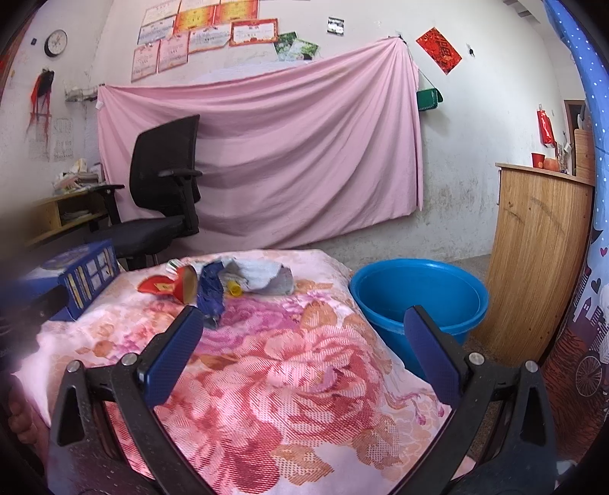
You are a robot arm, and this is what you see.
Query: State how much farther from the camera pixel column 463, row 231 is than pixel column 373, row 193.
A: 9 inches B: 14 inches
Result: A: 9 inches
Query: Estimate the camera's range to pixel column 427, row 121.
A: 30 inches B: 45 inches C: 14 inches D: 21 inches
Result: B: 45 inches
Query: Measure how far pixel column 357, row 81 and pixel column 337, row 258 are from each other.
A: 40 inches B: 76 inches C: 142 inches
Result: A: 40 inches
